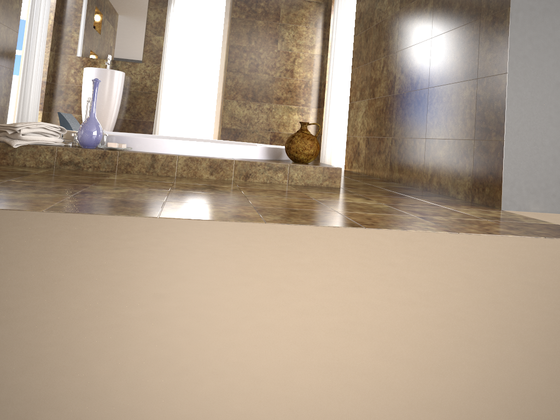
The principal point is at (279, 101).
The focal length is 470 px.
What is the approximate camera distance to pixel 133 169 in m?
2.72

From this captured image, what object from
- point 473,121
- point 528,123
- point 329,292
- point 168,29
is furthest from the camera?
point 168,29

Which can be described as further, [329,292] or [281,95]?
[281,95]

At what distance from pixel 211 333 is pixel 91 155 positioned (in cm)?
227

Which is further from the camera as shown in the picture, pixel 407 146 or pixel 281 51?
pixel 281 51

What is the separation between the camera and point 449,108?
303 cm

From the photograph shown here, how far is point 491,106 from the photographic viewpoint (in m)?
2.60

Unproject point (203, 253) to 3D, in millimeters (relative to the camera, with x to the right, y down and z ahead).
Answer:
(-173, 342, 1062)

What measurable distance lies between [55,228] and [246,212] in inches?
26.3

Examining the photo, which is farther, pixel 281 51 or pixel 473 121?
pixel 281 51

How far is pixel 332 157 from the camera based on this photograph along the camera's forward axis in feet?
17.4

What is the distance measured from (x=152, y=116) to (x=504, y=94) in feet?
14.3

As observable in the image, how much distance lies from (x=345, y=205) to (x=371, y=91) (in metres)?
2.48

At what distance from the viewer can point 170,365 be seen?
0.54 meters

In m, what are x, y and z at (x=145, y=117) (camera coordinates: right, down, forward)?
(-1.66, 0.20, 5.85)

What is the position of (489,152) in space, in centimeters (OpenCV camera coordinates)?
(114, 28, 257)

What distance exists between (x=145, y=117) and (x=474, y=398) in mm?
5644

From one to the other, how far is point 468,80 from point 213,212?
1902 millimetres

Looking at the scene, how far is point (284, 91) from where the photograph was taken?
6.18 meters

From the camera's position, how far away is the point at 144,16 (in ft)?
19.4

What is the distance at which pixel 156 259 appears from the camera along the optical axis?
0.98 metres

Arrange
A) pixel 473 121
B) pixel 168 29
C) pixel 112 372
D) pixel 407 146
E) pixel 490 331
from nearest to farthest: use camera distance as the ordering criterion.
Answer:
pixel 112 372, pixel 490 331, pixel 473 121, pixel 407 146, pixel 168 29

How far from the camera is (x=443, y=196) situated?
9.66 ft
